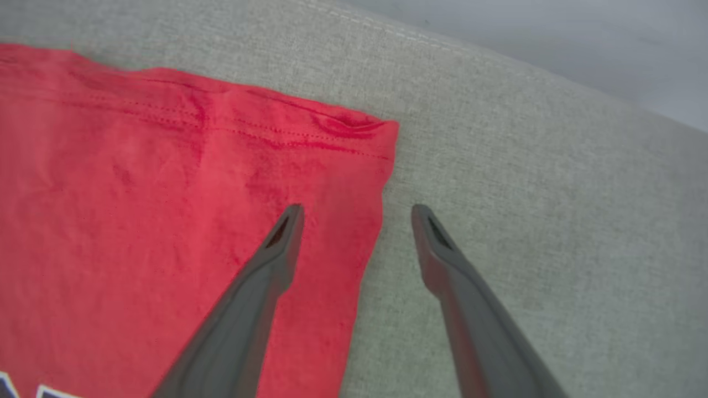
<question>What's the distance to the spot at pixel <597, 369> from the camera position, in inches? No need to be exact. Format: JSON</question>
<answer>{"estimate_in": 6}</answer>
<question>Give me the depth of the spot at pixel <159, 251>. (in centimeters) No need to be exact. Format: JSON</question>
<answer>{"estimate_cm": 14}</answer>
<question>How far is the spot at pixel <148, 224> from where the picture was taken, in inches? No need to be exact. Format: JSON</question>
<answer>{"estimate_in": 5}</answer>
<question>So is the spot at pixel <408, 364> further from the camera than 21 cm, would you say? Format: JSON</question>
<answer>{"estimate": false}</answer>
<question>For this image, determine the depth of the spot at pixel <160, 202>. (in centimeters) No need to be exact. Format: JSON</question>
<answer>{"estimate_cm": 14}</answer>
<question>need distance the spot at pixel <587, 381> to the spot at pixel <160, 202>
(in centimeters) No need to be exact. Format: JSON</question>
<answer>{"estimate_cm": 26}</answer>
